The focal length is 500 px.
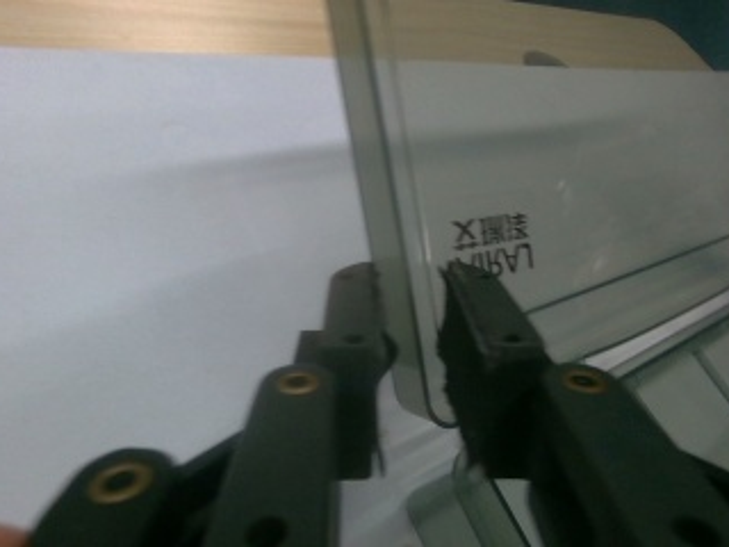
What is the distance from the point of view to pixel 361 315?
86mm

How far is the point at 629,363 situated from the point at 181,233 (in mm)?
159

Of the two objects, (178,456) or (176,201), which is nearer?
(178,456)

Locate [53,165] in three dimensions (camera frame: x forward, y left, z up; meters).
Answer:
(0.138, 0.087, 0.030)

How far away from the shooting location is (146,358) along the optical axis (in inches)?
4.68

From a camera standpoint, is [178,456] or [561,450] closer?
[561,450]

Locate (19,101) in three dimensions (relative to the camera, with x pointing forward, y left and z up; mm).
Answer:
(144, 102, 51)

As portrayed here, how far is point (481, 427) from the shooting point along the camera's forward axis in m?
0.075

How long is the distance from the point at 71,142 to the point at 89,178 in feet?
0.047

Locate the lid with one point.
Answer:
[586, 172]

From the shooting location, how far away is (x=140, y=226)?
13.7 centimetres

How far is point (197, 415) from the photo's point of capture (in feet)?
0.381

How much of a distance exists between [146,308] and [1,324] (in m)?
0.031

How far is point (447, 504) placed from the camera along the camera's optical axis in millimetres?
126

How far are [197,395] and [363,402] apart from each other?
62mm

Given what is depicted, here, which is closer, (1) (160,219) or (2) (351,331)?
(2) (351,331)

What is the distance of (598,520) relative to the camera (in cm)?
5.1

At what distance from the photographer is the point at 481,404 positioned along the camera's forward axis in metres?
0.074
